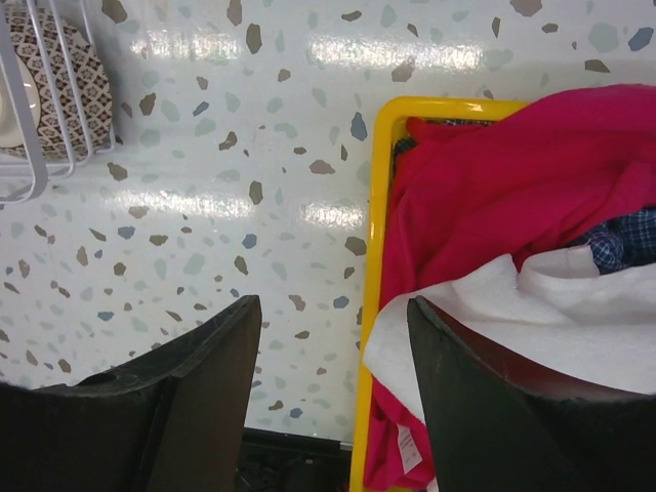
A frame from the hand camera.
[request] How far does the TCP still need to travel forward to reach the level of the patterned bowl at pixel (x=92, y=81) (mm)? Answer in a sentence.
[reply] It's 204 millimeters.
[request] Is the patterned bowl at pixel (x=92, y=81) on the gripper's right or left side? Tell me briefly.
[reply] Left, I think.
